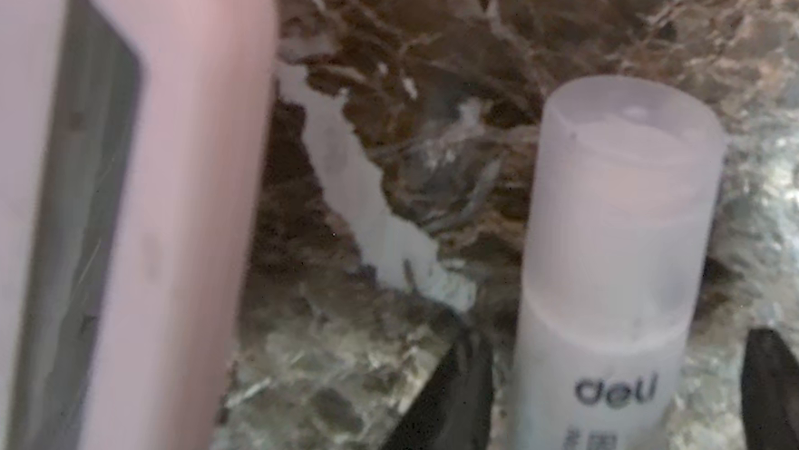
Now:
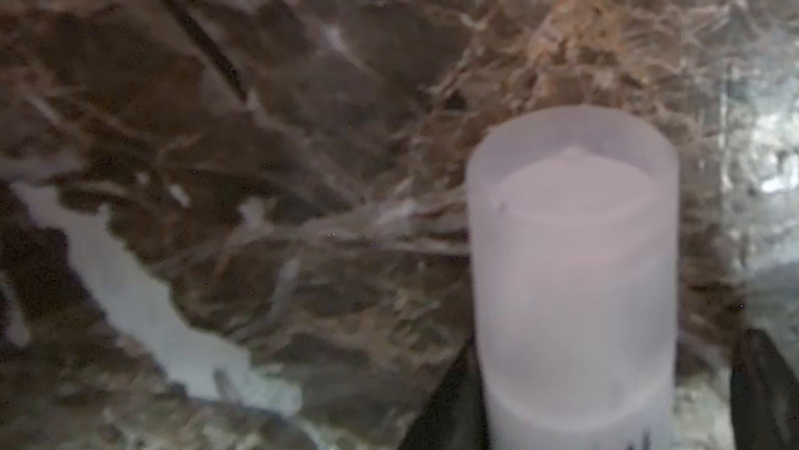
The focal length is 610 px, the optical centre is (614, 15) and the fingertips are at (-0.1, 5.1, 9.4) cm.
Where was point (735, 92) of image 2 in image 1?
out of view
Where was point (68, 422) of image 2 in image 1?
[266, 289]
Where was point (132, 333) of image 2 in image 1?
[341, 212]
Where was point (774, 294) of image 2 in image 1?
out of view
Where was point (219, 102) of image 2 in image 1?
[463, 7]
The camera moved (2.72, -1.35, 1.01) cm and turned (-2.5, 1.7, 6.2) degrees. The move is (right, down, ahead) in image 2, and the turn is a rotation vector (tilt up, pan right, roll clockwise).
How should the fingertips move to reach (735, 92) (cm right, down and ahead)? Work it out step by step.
Same point in image 1: out of view, so can't triangulate
Depth ~ 8.6 cm
Right of the camera = (x - centre x) * depth / focal length = (735 - 614) * 8.6 / 610 = 1.7 cm
Down from the camera = (y - centre y) * depth / focal length = (92 - 15) * 8.6 / 610 = 1.1 cm
From the fingertips = (right, down, depth) - fingertips = (1.7, 1.1, 8.6) - (-0.1, 5.1, 9.4) = (1.8, -4.0, -0.8) cm
Between the fingers? no
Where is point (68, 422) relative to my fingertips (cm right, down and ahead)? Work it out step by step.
Same point in image 1: (266, 289)
Lens distortion: small
Corrected for the turn = (266, 289) rotated by (2.5, -1.7, -6.2) degrees = (279, 298)
Parallax in x = 279 - 68 = 211 px
Pixels from centre = 279 - 614 = -335 px
Depth = (focal length * move right - pixels from centre * move ahead) / parallax = (610 * 2.72 - (-335) * 1.01) / 211 = (1659.2 - (-338.35)) / 211 = 1997.55 / 211 = 9.5 cm
Right of the camera ~ -8.5 cm
Down from the camera ~ 5.9 cm
From the fingertips = (right, down, depth) - fingertips = (-8.5, 5.9, 9.5) - (-0.1, 5.1, 9.4) = (-8.4, 0.8, 0.1) cm
Between the fingers? no
